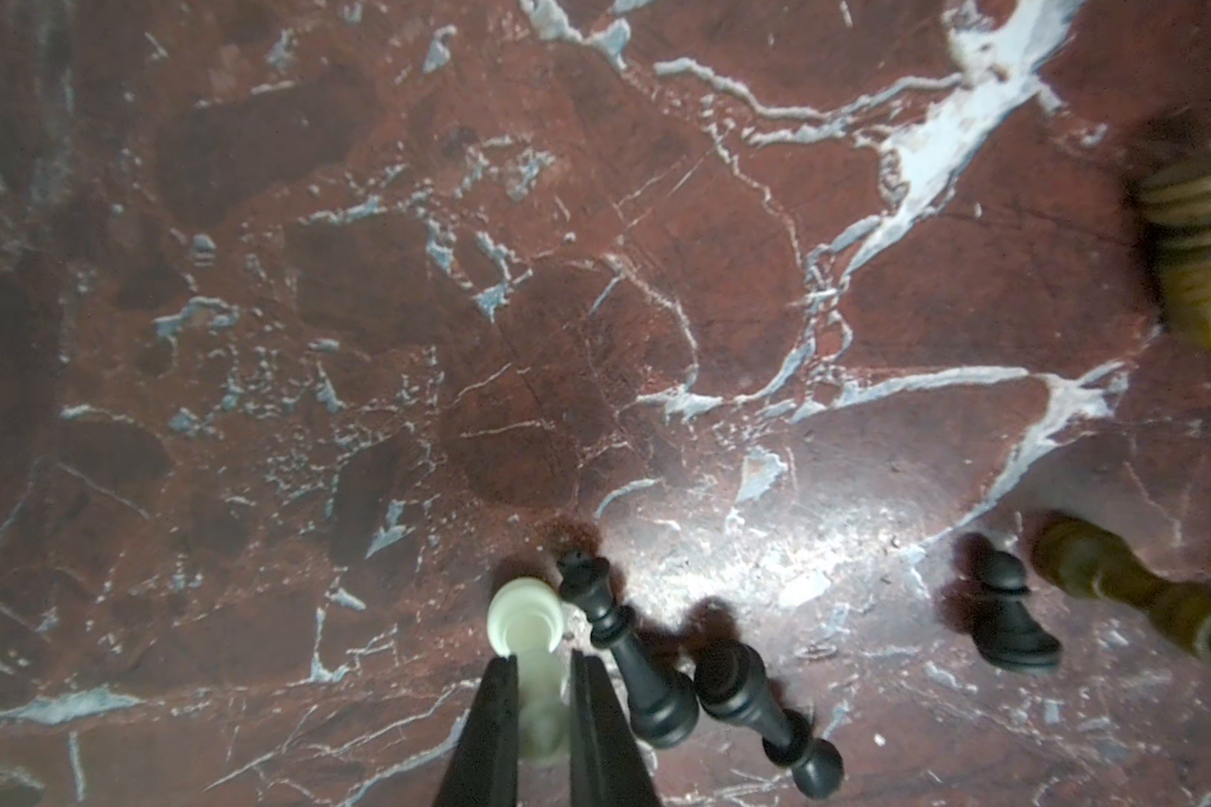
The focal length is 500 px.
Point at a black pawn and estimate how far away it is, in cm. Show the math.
Pixel: (732, 681)
Opposite edges: (705, 649), (826, 796)
Span in the image = √((826 - 705)² + (796 - 649)²) = 190 px
True span ≈ 4.5 cm
Depth = focal length · true span / span in the image = 500 · 4.5 / 190 = 11.8 cm
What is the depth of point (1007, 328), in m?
0.113
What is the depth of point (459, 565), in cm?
12.7
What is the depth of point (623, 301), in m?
0.114
